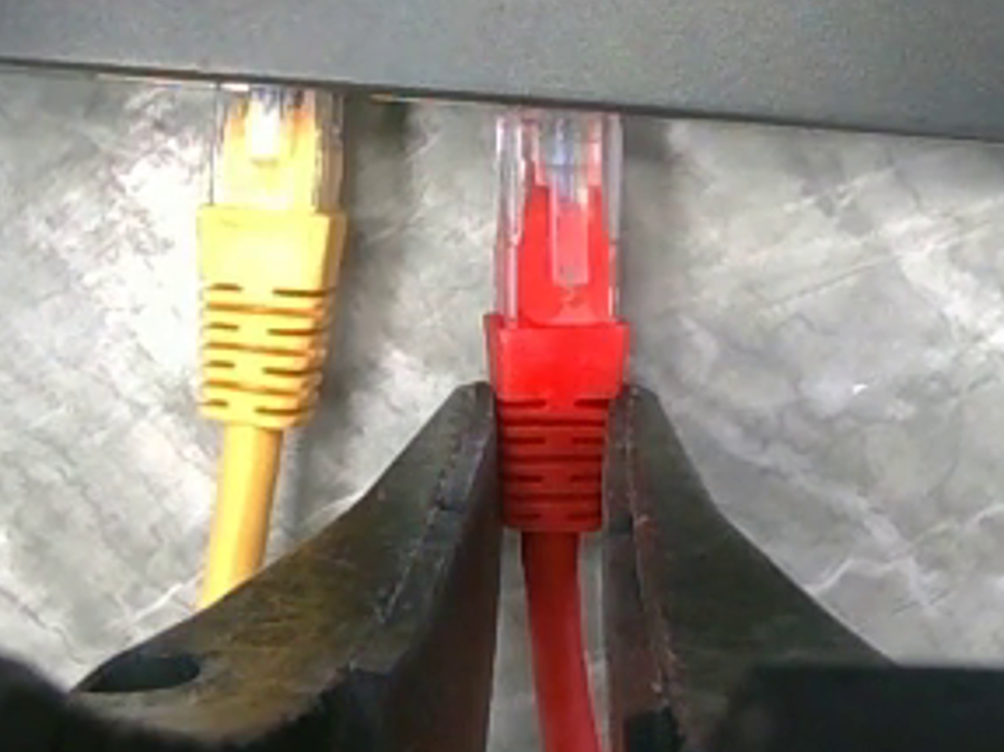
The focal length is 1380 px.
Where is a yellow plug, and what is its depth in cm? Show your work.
Pixel: (274, 225)
Edge pixels: (204, 348), (327, 348)
Size in the image = 327 - 204 = 123 px
Real size ≈ 1.2 cm
Distance from the camera = focal length · real size / size in the image = 1380 · 1.2 / 123 = 13.5 cm
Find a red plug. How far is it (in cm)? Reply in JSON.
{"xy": [554, 327], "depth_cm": 13.7}
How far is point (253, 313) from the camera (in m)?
0.14
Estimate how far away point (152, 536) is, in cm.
15.6
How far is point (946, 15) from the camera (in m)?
0.12
